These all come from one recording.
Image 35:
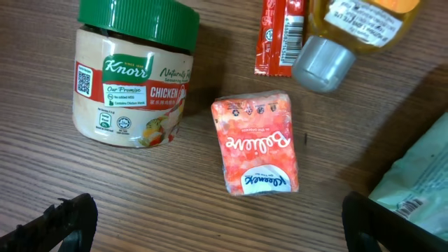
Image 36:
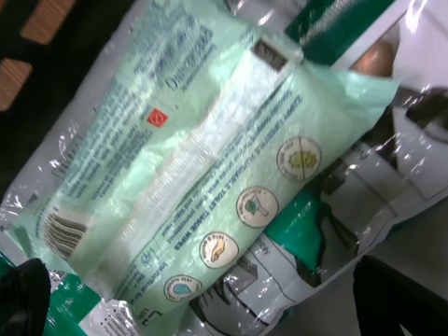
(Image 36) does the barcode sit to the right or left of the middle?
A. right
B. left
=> B. left
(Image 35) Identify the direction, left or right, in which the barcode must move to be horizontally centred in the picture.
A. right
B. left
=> B. left
